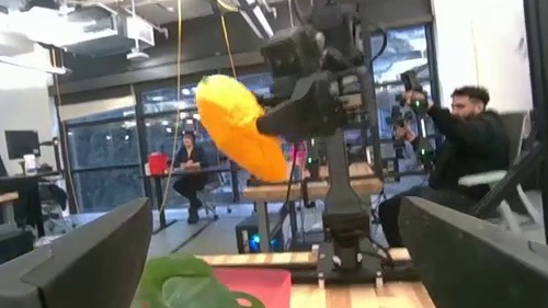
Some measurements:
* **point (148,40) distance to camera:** 15 ft
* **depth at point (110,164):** 16 ft
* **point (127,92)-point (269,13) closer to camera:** Point (269,13)
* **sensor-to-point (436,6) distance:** 14 ft
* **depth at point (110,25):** 13 ft
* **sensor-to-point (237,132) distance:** 1 ft
